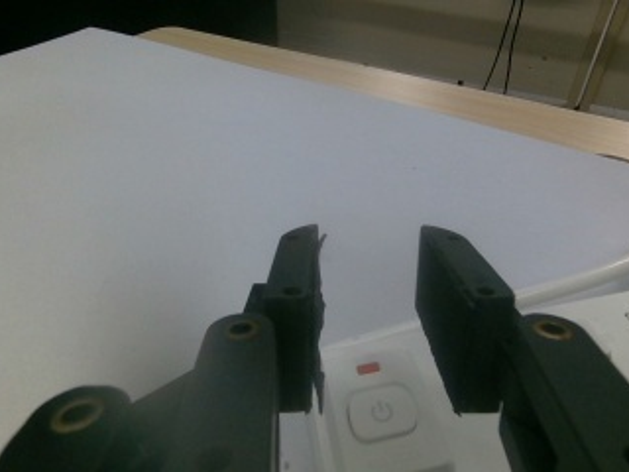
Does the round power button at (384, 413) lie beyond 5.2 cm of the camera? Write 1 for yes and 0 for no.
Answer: 1
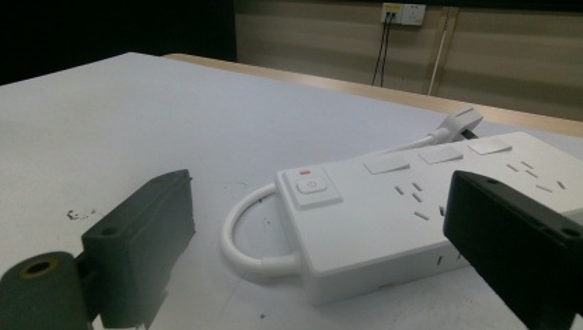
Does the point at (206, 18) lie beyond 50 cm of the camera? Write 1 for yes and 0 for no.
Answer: 1
